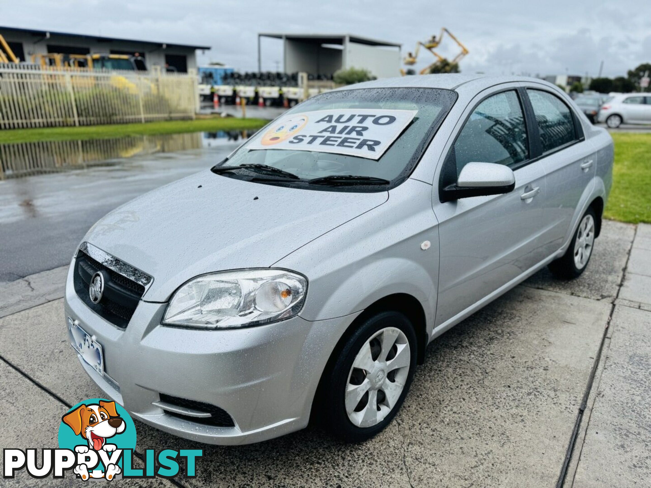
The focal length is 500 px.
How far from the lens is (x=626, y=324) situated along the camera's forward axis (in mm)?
3600

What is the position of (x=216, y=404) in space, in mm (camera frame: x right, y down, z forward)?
(-410, 606, 1877)

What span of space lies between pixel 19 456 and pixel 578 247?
165 inches

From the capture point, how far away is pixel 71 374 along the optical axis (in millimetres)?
2912

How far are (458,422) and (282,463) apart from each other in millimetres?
917

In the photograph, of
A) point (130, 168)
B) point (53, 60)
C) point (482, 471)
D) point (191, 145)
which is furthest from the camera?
point (53, 60)

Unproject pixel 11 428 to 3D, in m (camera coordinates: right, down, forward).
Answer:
(-1.55, 0.91, 2.47)

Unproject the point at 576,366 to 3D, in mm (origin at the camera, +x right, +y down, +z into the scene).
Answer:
(1536, 750, 3055)

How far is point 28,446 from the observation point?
2354 mm

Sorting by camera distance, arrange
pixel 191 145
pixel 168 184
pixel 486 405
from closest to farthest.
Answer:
pixel 486 405 → pixel 168 184 → pixel 191 145

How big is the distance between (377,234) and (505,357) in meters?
1.52

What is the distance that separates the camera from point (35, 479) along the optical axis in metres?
2.18

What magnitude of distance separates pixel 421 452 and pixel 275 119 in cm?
243

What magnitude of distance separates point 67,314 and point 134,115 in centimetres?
1833

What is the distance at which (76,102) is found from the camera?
16953 mm

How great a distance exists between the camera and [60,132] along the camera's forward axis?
49.6 feet

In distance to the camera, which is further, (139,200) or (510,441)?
(139,200)

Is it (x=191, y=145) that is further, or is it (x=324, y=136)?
(x=191, y=145)

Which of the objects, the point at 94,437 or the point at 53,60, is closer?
the point at 94,437

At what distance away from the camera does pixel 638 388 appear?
2.83m

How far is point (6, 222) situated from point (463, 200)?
5.46 metres

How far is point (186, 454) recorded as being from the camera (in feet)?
7.50

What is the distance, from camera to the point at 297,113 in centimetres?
345
